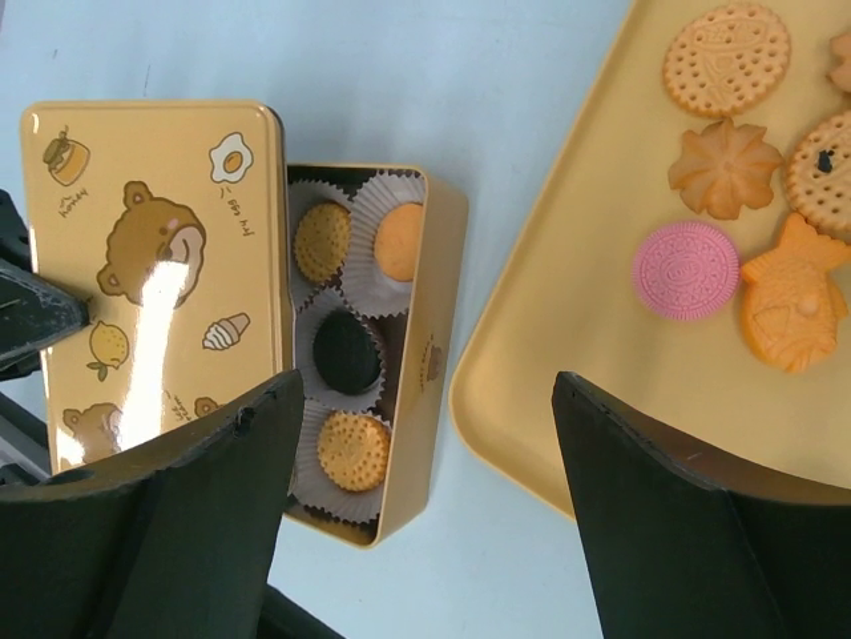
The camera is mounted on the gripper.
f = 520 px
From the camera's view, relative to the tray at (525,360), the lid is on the left.
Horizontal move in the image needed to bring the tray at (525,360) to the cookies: right.
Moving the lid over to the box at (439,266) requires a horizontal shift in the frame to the right.
